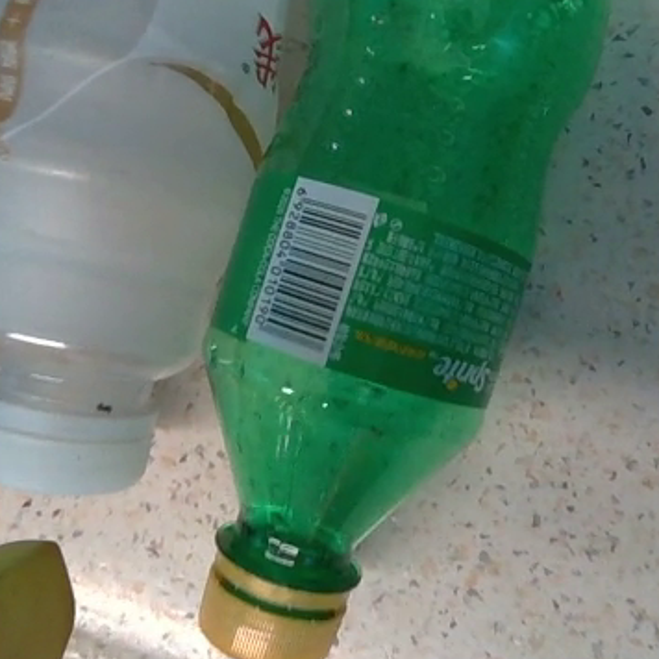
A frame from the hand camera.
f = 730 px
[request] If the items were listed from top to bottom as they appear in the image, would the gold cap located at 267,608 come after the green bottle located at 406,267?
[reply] yes
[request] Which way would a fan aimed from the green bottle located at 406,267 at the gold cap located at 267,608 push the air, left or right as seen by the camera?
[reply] left
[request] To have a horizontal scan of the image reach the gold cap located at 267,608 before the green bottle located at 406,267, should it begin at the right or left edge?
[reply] left
